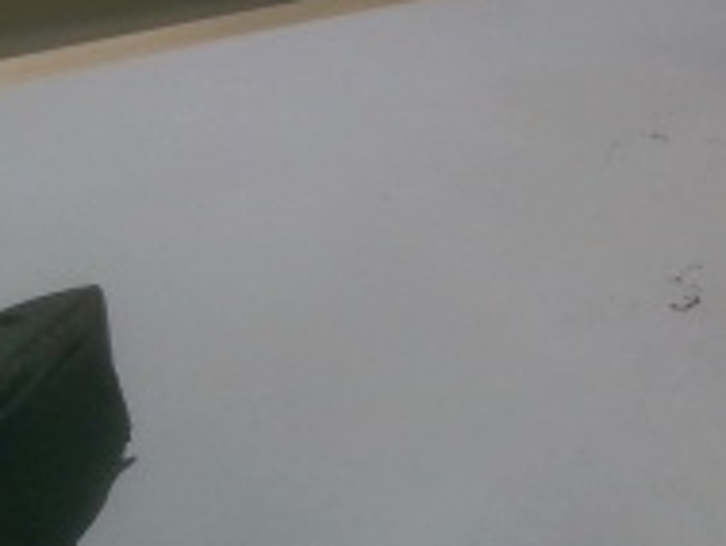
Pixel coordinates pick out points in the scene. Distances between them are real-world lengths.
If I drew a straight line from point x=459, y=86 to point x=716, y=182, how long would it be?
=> roughly 14.1 cm
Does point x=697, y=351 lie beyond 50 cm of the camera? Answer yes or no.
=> no
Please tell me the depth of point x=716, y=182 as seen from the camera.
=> roughly 32.8 cm
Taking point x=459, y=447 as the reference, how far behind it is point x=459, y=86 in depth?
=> roughly 20.8 cm
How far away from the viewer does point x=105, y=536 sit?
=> roughly 18.7 cm
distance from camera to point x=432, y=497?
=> roughly 19.4 cm
